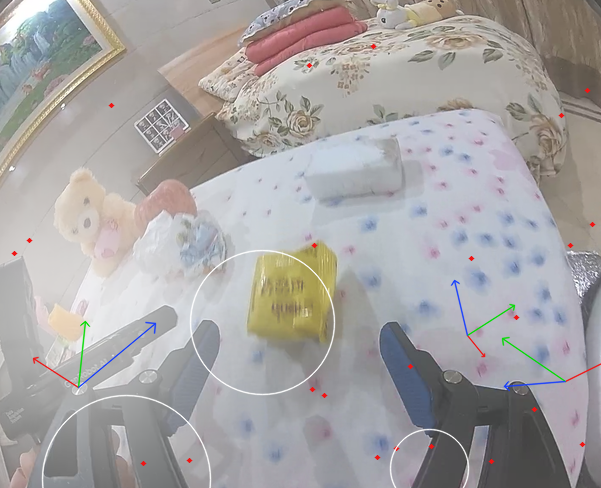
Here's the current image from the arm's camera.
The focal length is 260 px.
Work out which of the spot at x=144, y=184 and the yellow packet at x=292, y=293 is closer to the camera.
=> the yellow packet at x=292, y=293
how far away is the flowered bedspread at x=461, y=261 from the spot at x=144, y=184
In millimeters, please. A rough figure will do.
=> roughly 1300 millimeters
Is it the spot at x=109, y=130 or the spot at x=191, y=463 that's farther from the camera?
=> the spot at x=109, y=130
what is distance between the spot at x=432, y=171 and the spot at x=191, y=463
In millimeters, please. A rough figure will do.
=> roughly 292 millimeters
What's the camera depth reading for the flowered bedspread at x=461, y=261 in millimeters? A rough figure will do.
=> roughly 135 millimeters
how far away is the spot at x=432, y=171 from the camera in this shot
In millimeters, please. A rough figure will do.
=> roughly 193 millimeters
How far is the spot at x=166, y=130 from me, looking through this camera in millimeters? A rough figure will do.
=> roughly 1226 millimeters
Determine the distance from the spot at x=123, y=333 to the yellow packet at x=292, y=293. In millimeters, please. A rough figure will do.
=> roughly 113 millimeters
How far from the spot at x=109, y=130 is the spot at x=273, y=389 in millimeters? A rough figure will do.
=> roughly 1676 millimeters
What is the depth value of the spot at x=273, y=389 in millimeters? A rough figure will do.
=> roughly 141 millimeters
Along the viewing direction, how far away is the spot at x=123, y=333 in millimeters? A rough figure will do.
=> roughly 132 millimeters
